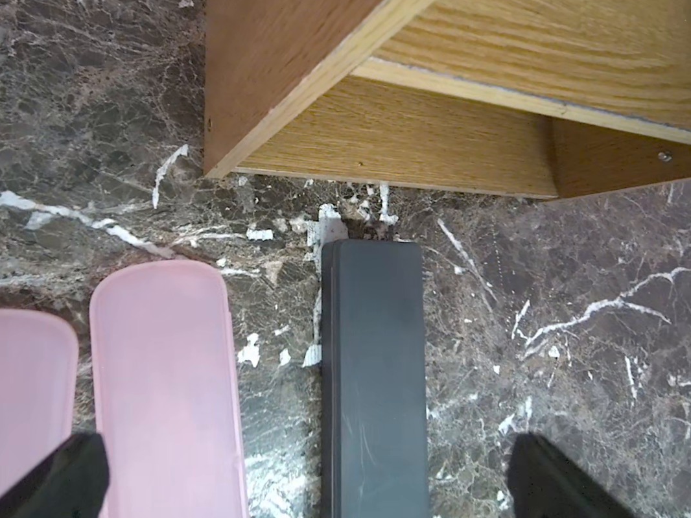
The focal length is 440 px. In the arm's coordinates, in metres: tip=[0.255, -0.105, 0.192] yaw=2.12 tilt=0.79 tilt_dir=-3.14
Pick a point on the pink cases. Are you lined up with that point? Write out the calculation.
Pink cases: pixel (168, 394)
Where the gripper would land if lowered straight down: (169, 361)
Error right in the picture: about 0.001 m
Error up in the picture: about -0.016 m
Picture right, in the arm's axes = (cos(yaw), sin(yaw)) = (cos(2.12), sin(2.12)) = (-0.522, 0.853)
Picture up, in the arm's axes = (-sin(yaw), cos(yaw)) = (-0.853, -0.522)
Move = error right * picture right + error up * picture up = 0.001 * (-0.522, 0.853) + (-0.016) * (-0.853, -0.522) = (0.013, 0.009) m
Target = tip + move = (0.255, -0.105) + (0.013, 0.009) = (0.268, -0.096) m
Distance to move = sqrt(0.013^2 + 0.009^2) = 0.016 m
Lined up (within 0.02 m)? 0.016 < 0.02, so yes
